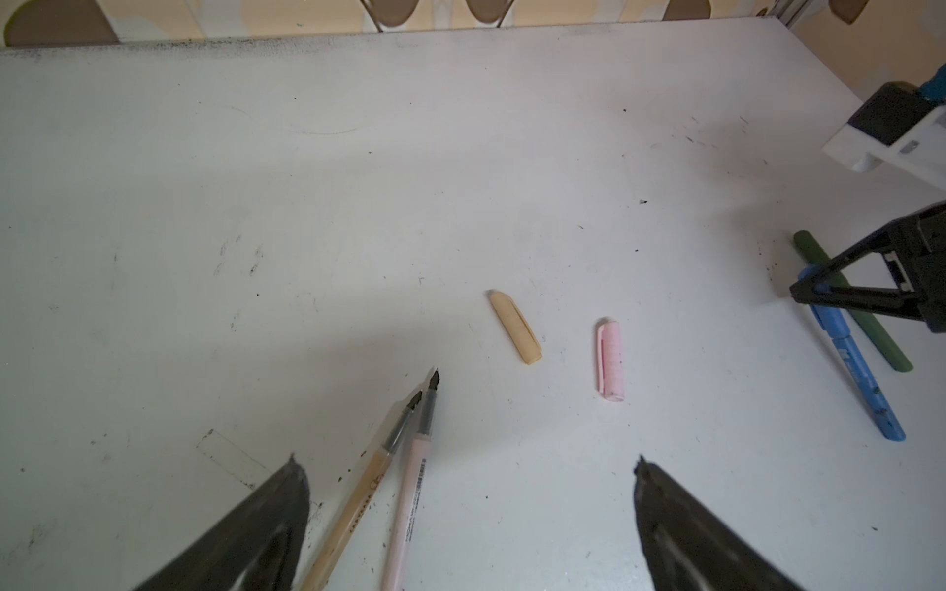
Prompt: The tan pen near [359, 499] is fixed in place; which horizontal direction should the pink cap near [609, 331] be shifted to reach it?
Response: left

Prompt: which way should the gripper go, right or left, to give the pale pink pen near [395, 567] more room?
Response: right

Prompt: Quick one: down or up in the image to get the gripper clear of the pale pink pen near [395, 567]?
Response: up

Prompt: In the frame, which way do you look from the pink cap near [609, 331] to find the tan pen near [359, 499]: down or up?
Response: down

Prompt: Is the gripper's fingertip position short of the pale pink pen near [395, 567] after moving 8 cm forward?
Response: nope

